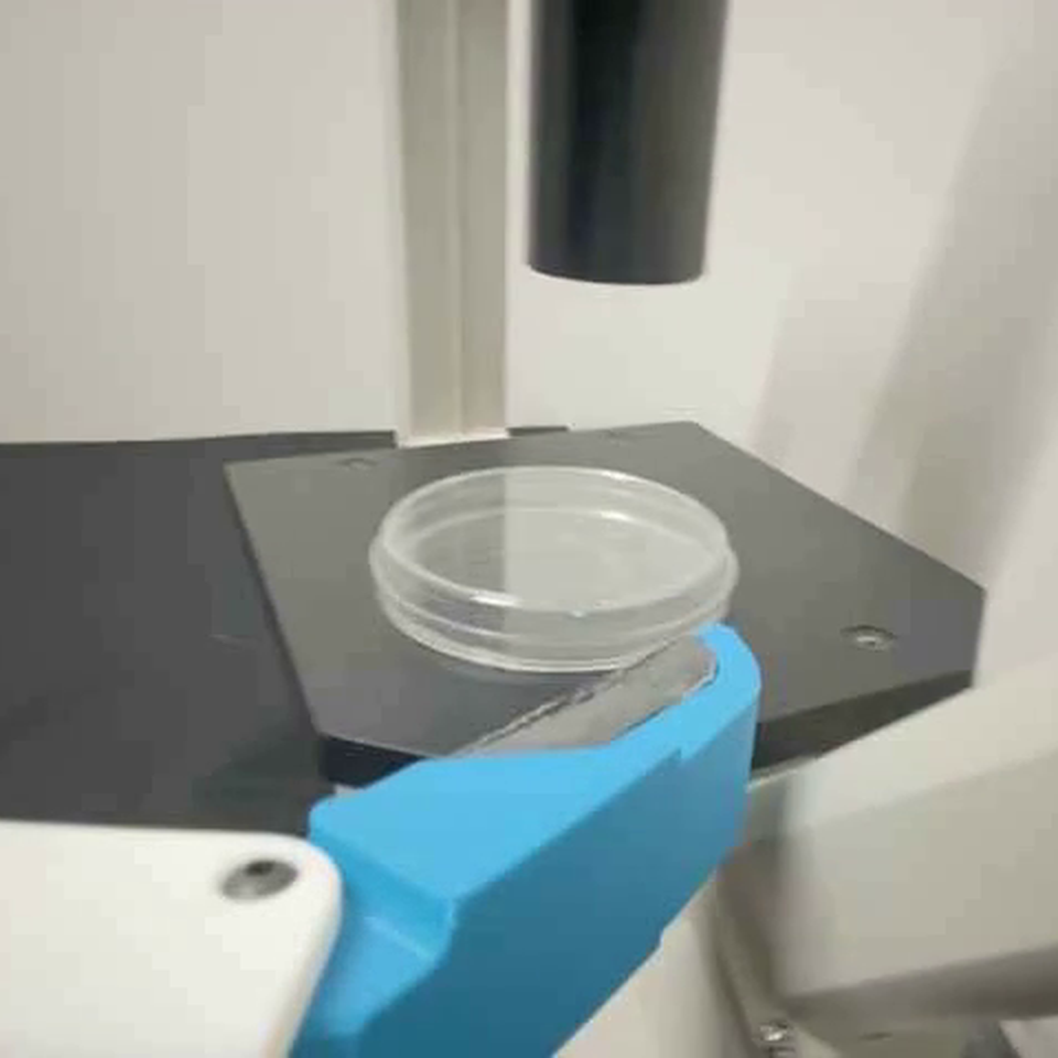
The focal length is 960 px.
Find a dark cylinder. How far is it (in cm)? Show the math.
Location: (622, 67)
Edge pixels: (531, 139), (712, 143)
Span in pixels = sqrt((712 - 531)^2 + (143 - 139)^2) = 181 px
Physical span: about 4.1 cm
Distance from the camera = focal length * physical span / span in pixels = 960 * 4.1 / 181 = 21.7 cm
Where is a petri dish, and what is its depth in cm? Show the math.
Location: (510, 567)
Edge pixels: (371, 568), (737, 568)
Span in pixels = 737 - 371 = 366 px
Physical span: about 9.0 cm
Distance from the camera = focal length * physical span / span in pixels = 960 * 9.0 / 366 = 23.6 cm
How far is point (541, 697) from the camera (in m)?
0.203
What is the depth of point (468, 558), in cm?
24.6
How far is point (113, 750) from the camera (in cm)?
46.3
